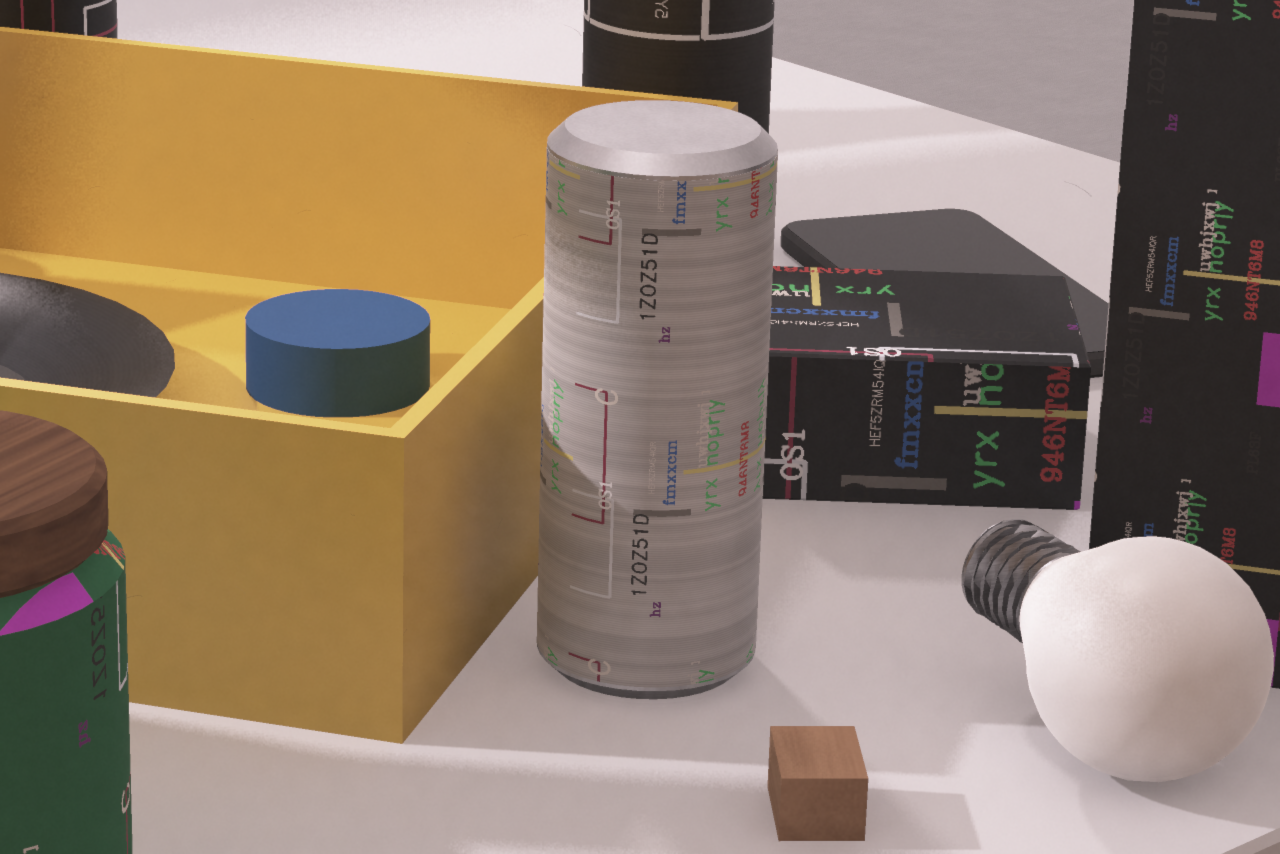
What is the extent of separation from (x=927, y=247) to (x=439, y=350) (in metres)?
0.18

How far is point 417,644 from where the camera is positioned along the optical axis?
2.621 ft

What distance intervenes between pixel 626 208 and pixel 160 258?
36.2cm

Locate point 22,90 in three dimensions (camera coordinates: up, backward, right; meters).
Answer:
(0.106, -1.101, -0.195)

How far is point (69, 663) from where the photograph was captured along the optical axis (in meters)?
0.64

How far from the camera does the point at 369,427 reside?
776 millimetres

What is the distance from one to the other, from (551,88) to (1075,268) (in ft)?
0.66

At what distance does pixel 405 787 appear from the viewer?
2.548 feet

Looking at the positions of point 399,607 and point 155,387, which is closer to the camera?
point 399,607

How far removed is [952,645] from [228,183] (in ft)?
1.11

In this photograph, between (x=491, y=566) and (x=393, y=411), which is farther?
(x=393, y=411)

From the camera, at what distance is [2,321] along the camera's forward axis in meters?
1.02

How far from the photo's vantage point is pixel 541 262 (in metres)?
1.07

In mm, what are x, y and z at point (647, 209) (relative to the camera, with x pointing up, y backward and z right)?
(49, -777, 2)

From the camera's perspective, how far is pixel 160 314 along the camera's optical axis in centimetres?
106.5

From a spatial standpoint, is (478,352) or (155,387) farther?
(155,387)

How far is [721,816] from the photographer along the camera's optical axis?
2.519 ft
